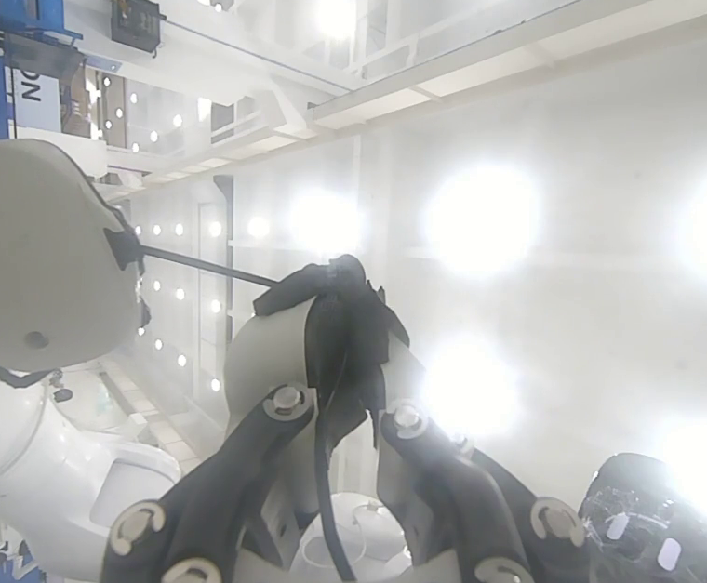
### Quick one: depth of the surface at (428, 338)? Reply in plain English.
About 4.86m from the camera.

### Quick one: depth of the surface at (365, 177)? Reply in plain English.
About 5.36m from the camera.

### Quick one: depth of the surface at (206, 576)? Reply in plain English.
About 0.06m from the camera.

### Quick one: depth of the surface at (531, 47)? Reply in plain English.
About 3.90m from the camera.

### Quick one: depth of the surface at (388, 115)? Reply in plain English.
About 5.20m from the camera.

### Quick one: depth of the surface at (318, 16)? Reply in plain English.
About 5.33m from the camera.

